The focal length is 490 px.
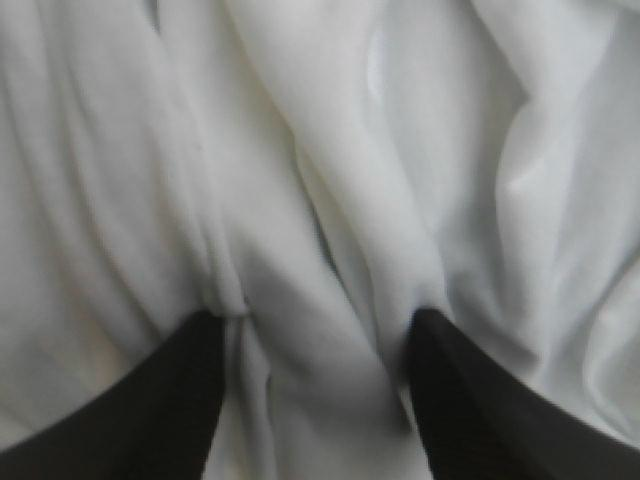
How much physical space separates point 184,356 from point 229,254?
0.075ft

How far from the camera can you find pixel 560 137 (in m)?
0.098

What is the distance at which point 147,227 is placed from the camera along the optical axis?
0.348 ft

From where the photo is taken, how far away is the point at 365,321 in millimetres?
112

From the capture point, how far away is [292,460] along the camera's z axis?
0.123m

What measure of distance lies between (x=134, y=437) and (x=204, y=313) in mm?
46

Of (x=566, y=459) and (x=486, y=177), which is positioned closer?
(x=566, y=459)

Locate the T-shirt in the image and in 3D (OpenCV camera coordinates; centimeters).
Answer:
(320, 200), at (0.1, -0.3, 10.4)

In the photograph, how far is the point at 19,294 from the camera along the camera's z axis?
0.114 m

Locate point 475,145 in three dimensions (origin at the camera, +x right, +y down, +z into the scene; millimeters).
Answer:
(32, -14, 100)

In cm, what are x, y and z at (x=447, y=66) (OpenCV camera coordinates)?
(2.5, -2.9, 9.5)

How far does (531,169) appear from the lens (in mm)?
98

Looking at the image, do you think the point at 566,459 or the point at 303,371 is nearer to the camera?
the point at 566,459

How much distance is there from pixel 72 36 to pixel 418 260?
0.080 m

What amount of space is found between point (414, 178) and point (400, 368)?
0.045 metres

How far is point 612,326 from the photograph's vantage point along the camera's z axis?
0.111m

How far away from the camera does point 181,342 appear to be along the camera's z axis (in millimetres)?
98
